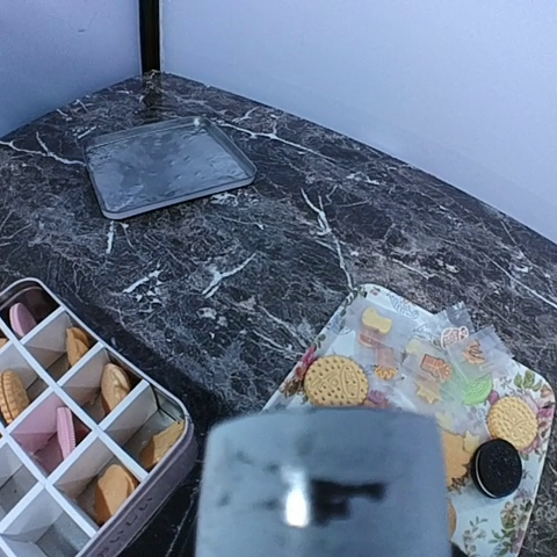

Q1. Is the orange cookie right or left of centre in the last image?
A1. left

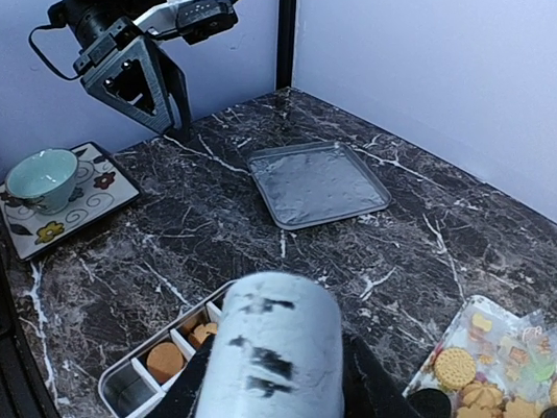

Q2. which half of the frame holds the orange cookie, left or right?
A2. right

